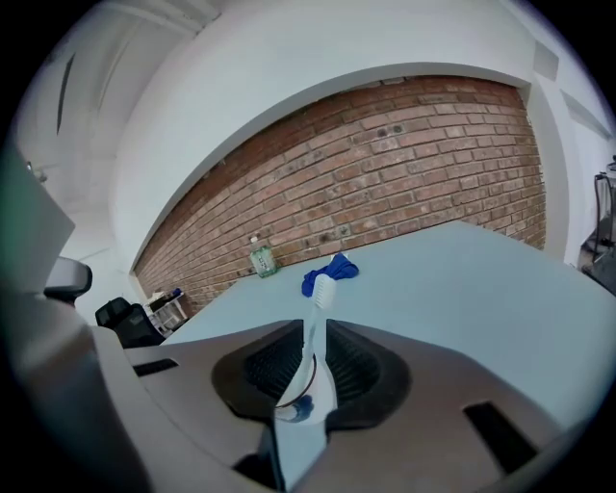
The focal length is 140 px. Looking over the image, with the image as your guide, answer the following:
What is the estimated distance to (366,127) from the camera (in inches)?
19.17

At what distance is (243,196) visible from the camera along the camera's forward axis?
73.0cm

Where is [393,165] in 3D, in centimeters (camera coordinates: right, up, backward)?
(34.7, 34.8, -51.1)

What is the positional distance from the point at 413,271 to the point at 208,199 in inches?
43.46

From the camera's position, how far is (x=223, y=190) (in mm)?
750

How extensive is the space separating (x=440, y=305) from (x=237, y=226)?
927 mm

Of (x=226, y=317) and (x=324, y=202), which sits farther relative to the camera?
(x=324, y=202)

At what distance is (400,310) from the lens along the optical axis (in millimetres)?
241

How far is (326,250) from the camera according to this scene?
70.3 cm

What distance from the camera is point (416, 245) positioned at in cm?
45.7

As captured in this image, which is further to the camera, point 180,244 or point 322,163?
point 180,244

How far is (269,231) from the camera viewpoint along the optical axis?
75.4 cm

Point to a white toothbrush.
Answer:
[311, 358]

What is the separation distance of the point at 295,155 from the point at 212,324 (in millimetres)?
772

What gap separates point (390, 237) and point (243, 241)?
78.3 cm

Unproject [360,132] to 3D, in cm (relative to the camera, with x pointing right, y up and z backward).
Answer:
(21.2, 49.0, -50.1)

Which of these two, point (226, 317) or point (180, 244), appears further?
point (180, 244)

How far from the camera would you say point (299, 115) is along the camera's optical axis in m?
0.529
